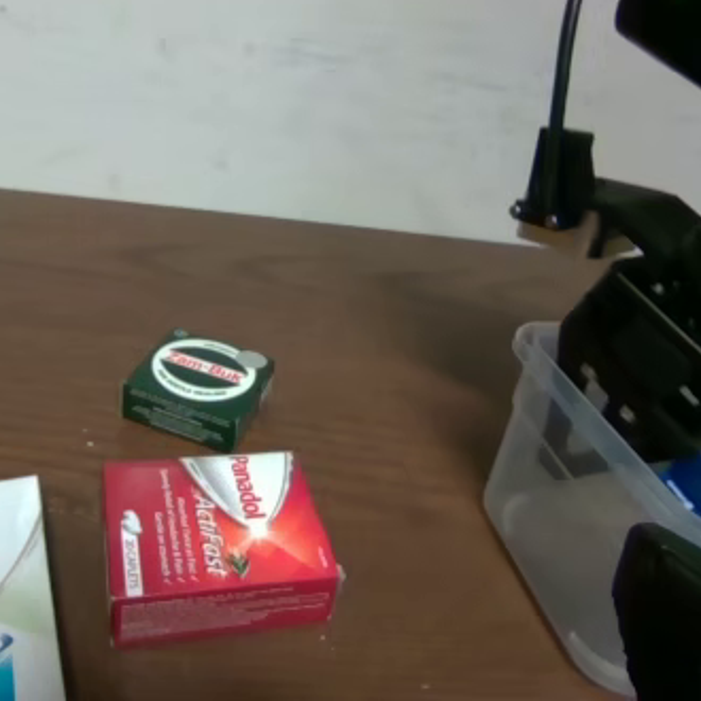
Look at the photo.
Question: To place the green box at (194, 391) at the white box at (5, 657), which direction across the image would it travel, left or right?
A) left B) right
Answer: A

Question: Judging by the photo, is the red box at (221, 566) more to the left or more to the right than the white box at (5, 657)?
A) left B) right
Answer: B

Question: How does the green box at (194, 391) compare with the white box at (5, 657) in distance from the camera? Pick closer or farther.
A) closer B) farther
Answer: B

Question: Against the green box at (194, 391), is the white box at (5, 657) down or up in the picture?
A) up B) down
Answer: B

